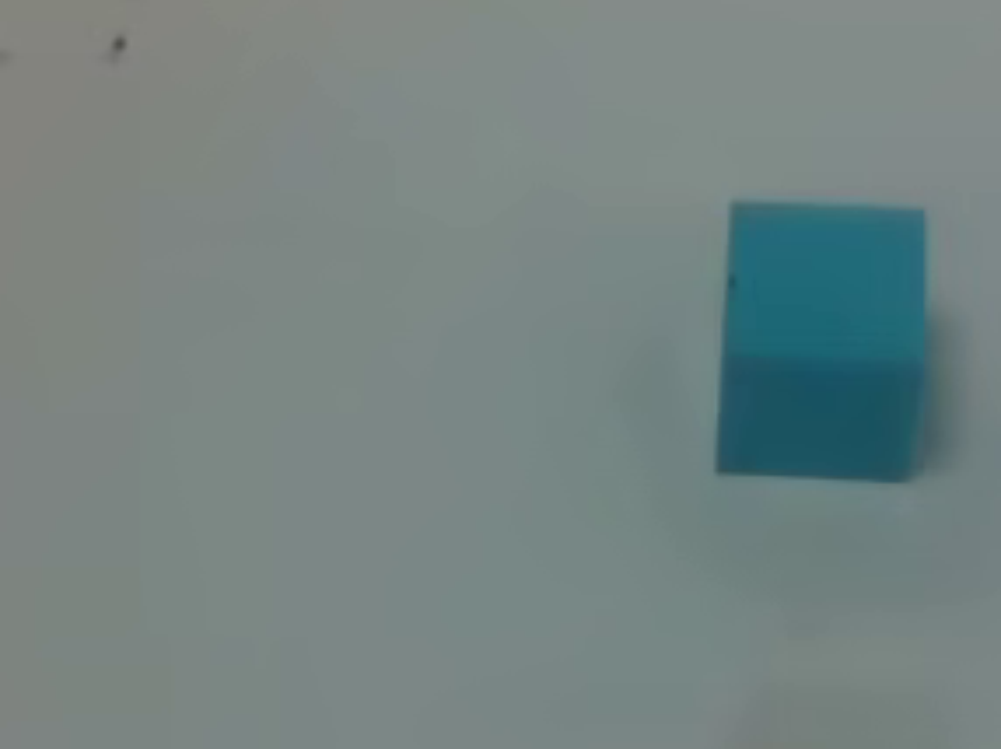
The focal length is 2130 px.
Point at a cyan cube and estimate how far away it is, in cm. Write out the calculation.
Pixel: (824, 334)
Edges: (818, 474), (832, 208)
Size in pixels = sqrt((832 - 818)^2 + (474 - 208)^2) = 266 px
Physical size: about 5.4 cm
Depth = focal length * physical size / size in pixels = 2130 * 5.4 / 266 = 43.2 cm
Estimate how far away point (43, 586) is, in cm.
42.5
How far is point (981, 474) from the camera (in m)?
0.441
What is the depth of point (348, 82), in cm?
51.0
